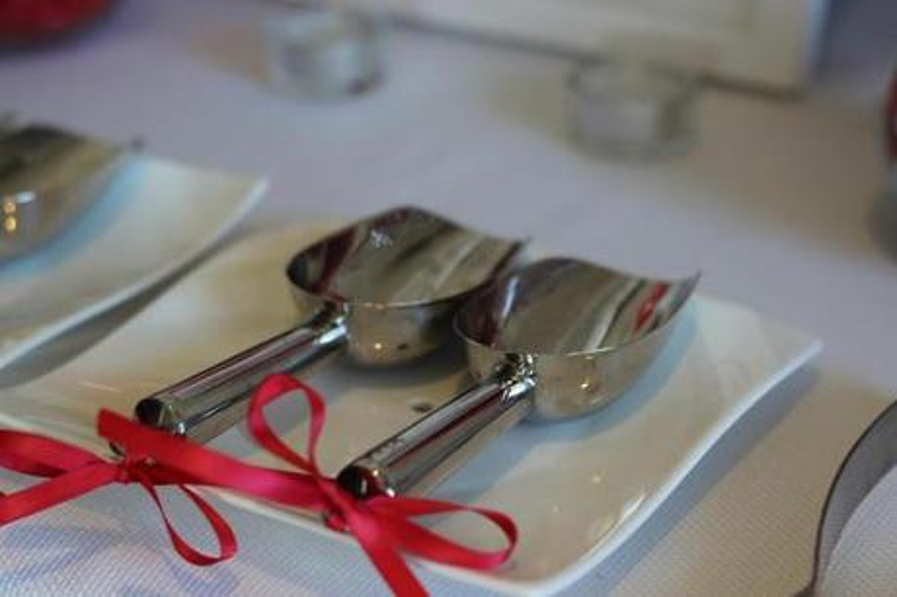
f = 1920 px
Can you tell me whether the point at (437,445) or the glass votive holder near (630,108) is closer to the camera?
The point at (437,445).
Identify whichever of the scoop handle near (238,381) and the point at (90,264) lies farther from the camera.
The point at (90,264).
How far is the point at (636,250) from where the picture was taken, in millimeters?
716 mm.
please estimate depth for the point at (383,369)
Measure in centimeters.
61.6 cm.
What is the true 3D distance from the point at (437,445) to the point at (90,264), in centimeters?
20.2 cm.
